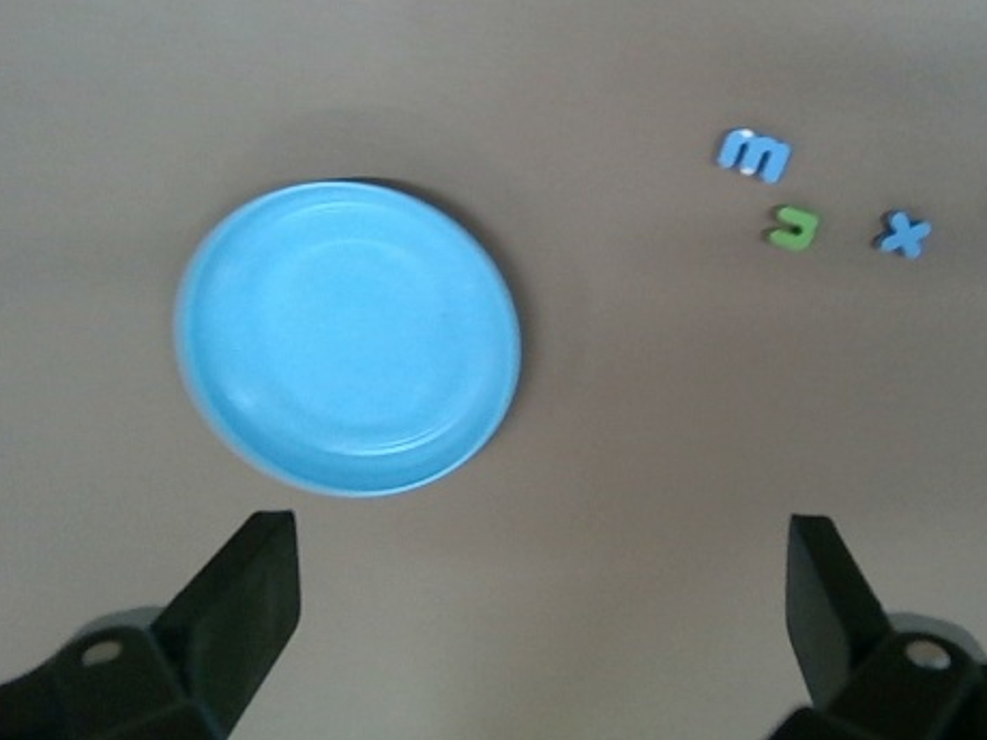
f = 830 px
### Calculate the distance from the blue plate at x=346, y=322 to the small green letter at x=799, y=232.
a: 7.5 cm
b: 14.5 cm
c: 27.8 cm
c: 27.8 cm

### What's the depth to the small green letter at x=799, y=232?
a: 49.3 cm
b: 78.6 cm
a: 49.3 cm

### Does the blue plate fit in 30 cm of space side to side?
a: No
b: Yes
b: Yes

### Find the depth of the blue plate.
a: 50.6 cm
b: 26.7 cm
c: 95.9 cm
d: 14.1 cm
a: 50.6 cm

